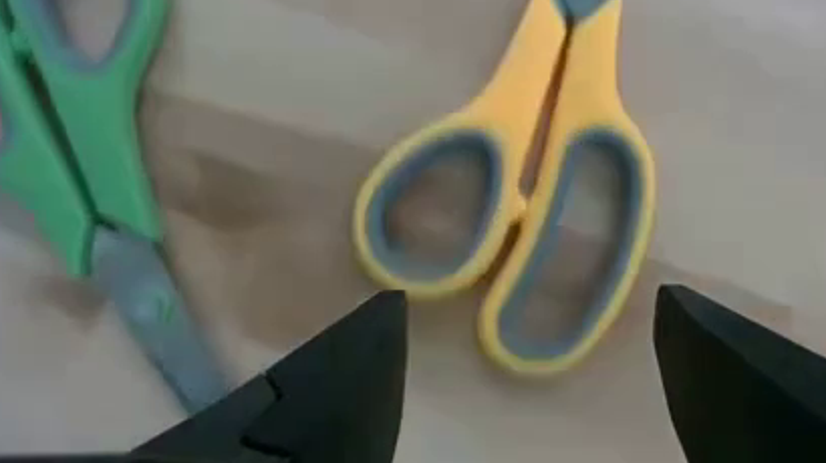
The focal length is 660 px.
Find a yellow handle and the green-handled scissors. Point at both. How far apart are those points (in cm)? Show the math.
Yellow handle: at (591, 117), depth ≈ 17.2 cm
Green-handled scissors: at (67, 166), depth ≈ 16.6 cm
Offset across the image ≈ 13.5 cm
Depth offset = 17.2 − 16.6 = 0.6 cm
Total distance = √(offset across the image² + depth offset²) = √(13.5² + 0.6²) = 13.5 cm
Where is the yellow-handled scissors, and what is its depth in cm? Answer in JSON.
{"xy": [573, 13], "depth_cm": 17.9}
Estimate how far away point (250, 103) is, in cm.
17.8
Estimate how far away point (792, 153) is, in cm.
18.4
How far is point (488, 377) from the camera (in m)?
0.18
